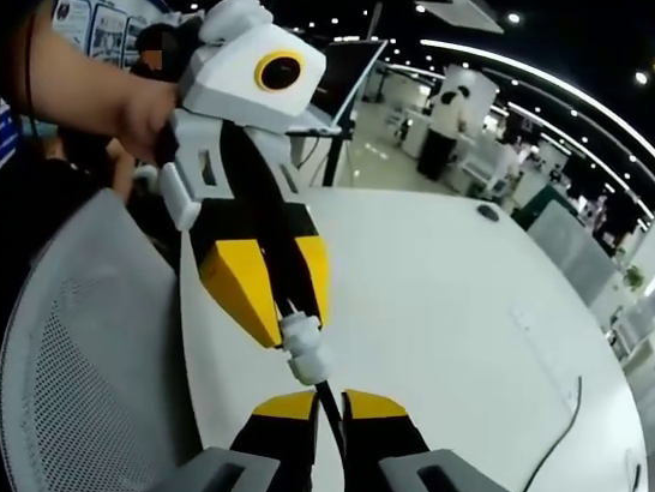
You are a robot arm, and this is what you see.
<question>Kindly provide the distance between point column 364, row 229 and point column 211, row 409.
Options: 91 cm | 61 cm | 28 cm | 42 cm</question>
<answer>42 cm</answer>
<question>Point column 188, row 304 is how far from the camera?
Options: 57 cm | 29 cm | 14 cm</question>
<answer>29 cm</answer>
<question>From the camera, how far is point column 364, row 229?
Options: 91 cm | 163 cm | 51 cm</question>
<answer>51 cm</answer>
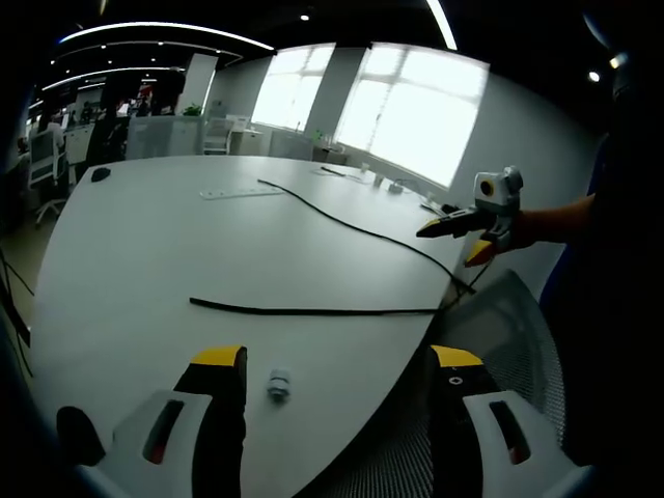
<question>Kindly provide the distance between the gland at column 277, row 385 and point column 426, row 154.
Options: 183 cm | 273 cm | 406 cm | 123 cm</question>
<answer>273 cm</answer>
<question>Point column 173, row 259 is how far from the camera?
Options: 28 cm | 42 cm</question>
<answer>28 cm</answer>
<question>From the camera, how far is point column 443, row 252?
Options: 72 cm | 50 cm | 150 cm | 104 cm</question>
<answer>72 cm</answer>
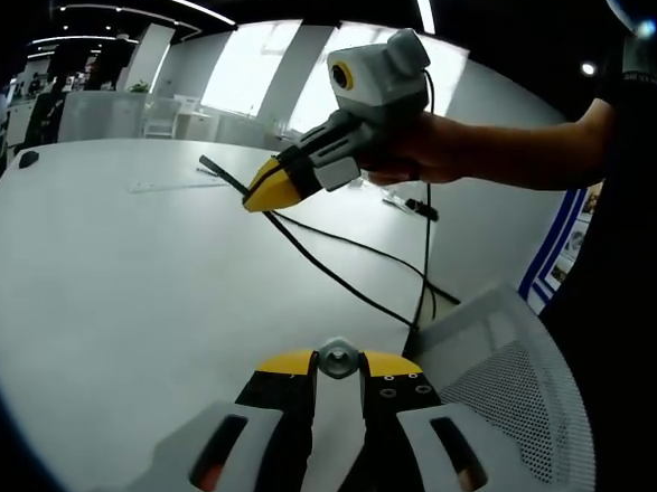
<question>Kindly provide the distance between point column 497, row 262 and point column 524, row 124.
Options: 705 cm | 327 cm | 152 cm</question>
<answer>152 cm</answer>
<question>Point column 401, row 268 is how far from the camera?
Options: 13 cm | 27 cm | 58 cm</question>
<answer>58 cm</answer>
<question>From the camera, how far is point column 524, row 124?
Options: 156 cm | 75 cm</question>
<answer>156 cm</answer>
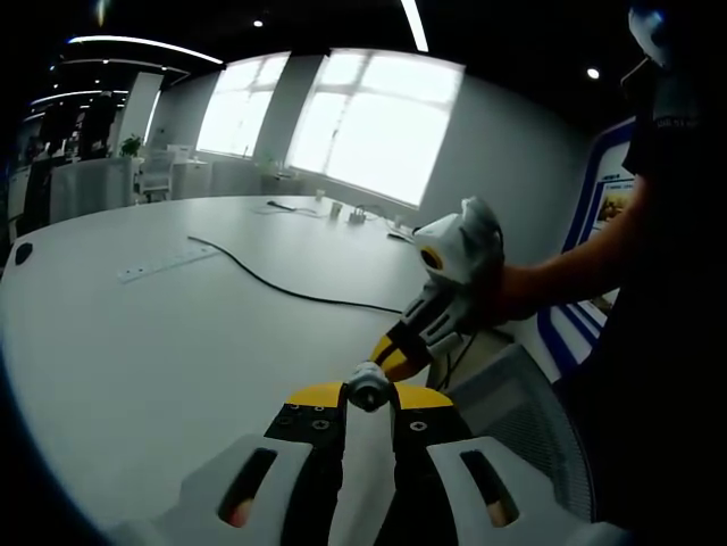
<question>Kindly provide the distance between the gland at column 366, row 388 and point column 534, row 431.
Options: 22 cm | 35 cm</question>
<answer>22 cm</answer>
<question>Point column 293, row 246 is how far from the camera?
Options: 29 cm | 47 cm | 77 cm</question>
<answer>77 cm</answer>
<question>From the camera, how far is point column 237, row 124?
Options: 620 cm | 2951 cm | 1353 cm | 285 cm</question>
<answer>285 cm</answer>
